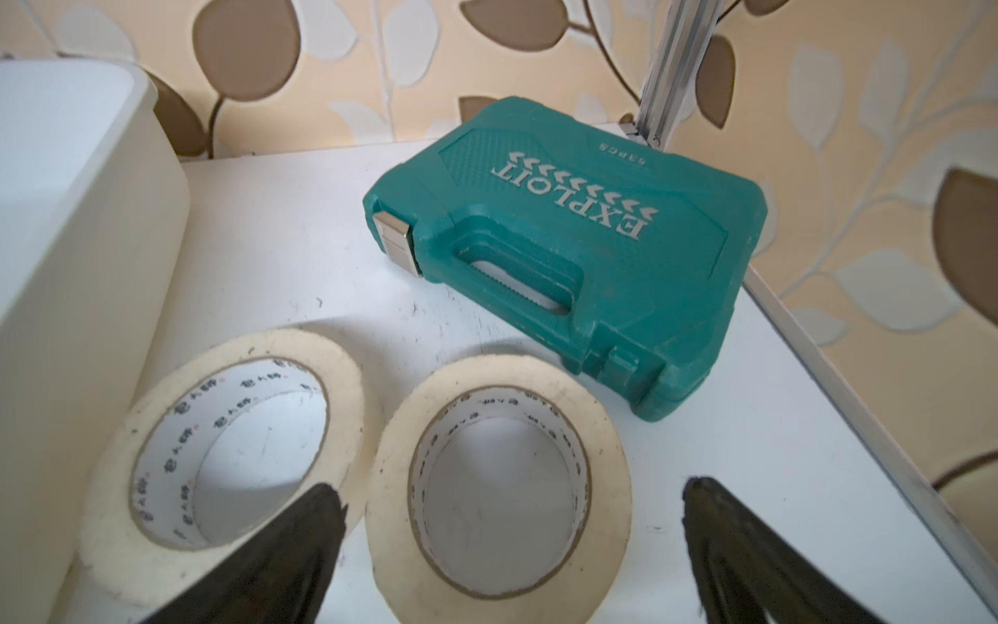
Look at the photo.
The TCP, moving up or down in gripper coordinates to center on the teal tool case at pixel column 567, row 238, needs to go 2.6 cm up.
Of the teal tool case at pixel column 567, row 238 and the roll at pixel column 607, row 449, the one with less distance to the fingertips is the roll.
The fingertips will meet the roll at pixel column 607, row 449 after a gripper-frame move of 4.6 cm right, 3.9 cm down and 5.5 cm forward.
